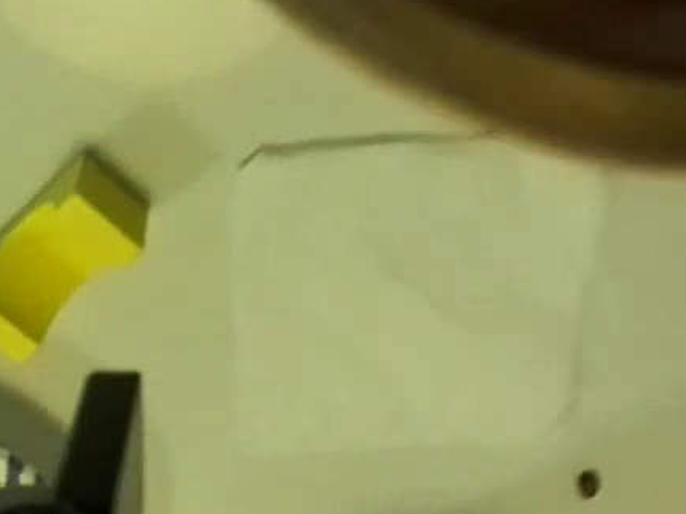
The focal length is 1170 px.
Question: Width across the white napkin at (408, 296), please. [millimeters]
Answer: Roughly 124 millimeters.

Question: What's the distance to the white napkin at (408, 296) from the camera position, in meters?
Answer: I'd say 0.409 meters.

